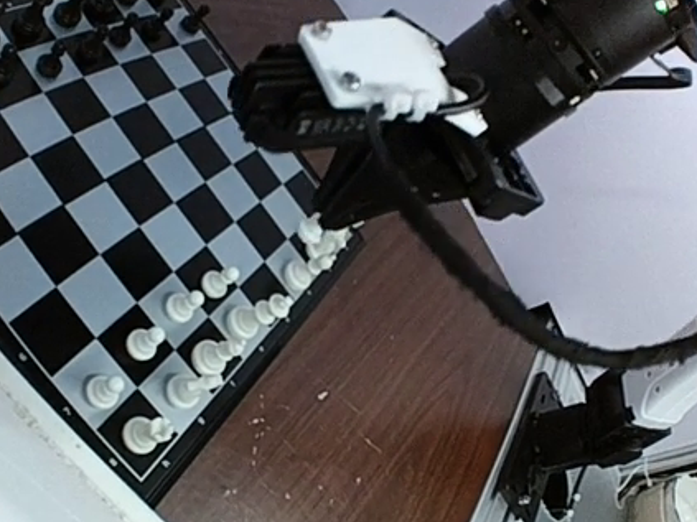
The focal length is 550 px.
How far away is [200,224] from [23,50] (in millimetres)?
151

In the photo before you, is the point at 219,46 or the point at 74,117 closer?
the point at 74,117

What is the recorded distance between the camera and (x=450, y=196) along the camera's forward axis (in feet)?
0.812

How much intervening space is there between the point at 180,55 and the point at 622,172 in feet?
1.681

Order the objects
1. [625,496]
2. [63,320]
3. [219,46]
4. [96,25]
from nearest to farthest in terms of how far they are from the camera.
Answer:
[63,320] < [96,25] < [219,46] < [625,496]

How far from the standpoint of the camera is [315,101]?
0.177 metres

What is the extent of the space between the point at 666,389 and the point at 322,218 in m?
0.337

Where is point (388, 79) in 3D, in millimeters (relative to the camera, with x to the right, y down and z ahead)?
(13, -61, 180)

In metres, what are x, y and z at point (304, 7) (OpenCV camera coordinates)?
(-0.047, -0.276, 0.561)

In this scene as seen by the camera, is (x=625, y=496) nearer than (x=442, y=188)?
No

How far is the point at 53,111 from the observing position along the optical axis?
270 millimetres

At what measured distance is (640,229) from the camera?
62.7 centimetres

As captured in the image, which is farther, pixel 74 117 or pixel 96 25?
pixel 96 25

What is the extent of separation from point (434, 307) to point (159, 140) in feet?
0.982

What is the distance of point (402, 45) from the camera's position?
0.195 m

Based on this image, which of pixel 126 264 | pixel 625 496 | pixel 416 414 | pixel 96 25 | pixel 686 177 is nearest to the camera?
pixel 126 264

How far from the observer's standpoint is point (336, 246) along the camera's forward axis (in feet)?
1.324

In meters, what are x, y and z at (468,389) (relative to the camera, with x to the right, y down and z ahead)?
(0.114, 0.121, 0.507)

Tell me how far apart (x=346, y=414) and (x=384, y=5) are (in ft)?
1.705

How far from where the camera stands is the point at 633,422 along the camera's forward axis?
439mm

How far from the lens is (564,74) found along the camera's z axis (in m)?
0.203

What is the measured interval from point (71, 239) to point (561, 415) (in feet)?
1.588

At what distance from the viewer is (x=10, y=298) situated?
220mm
